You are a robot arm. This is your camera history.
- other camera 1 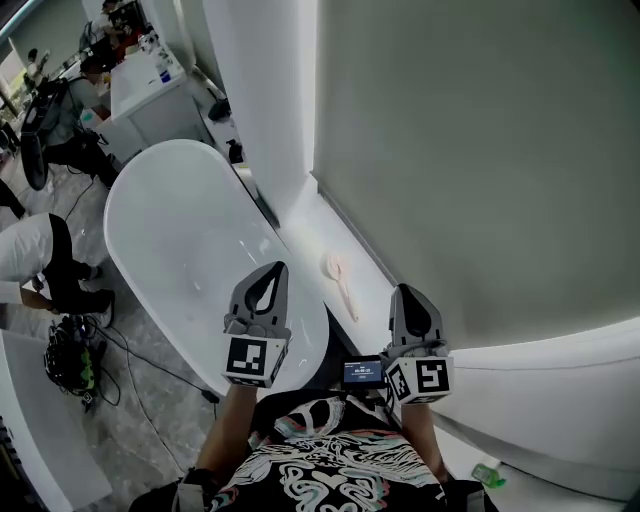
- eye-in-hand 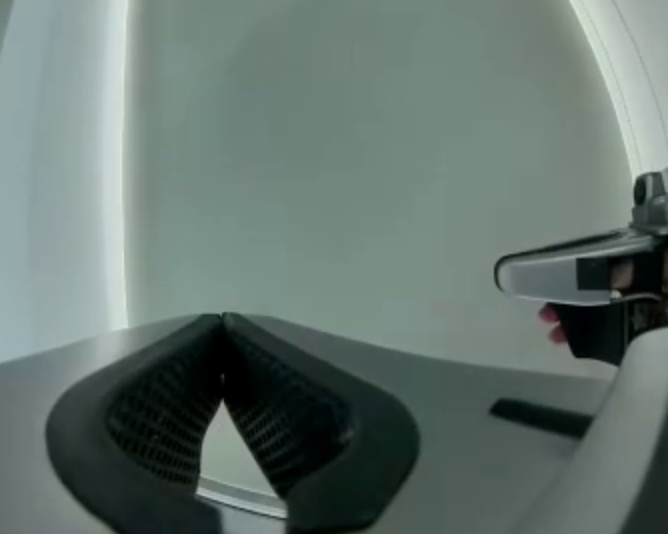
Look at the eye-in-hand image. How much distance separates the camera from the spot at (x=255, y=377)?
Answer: 9.6 cm
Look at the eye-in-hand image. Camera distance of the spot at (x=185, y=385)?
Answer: 9.0 cm
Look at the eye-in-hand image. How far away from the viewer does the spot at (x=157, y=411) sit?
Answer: 7.8 cm
